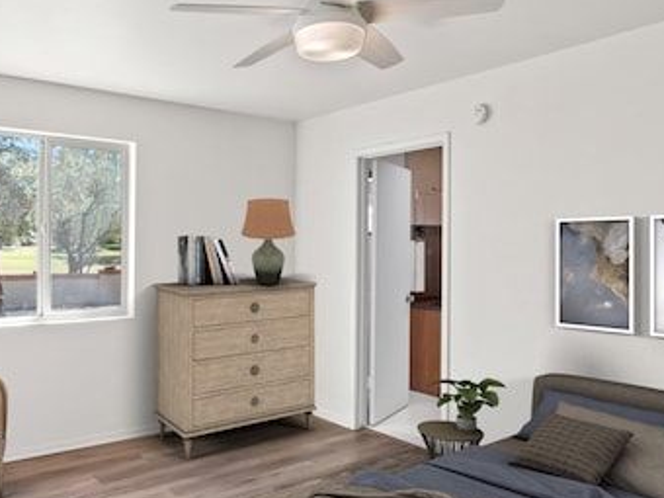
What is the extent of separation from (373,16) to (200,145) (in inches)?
103

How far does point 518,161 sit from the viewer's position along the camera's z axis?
3591mm

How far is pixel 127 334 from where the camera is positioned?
3.99 metres

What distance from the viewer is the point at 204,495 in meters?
3.16

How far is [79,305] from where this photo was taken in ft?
12.7

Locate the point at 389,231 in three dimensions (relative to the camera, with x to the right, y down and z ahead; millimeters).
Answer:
(447, -145, 4804)

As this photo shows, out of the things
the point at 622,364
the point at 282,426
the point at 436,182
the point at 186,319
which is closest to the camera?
the point at 622,364

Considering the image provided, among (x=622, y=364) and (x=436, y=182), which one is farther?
(x=436, y=182)

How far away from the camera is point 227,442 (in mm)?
4064

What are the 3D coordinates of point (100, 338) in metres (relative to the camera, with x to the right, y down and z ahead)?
(-1.69, 0.65, 3.85)

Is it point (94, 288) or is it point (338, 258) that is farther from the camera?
point (338, 258)

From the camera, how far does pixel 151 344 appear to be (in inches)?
162

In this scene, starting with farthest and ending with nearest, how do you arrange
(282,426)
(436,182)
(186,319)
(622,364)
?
1. (436,182)
2. (282,426)
3. (186,319)
4. (622,364)

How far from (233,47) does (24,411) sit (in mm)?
2697

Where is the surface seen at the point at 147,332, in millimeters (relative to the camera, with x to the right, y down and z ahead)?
(-1424, 643, 4108)

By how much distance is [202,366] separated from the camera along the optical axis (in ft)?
12.4

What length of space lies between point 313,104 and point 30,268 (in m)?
2.44

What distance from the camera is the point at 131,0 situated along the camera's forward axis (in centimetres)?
242

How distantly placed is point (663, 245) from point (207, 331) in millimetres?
2667

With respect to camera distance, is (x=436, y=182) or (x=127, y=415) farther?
(x=436, y=182)

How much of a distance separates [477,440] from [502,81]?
7.06ft

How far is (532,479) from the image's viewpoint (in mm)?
2439

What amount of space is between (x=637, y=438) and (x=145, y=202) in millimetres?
3292
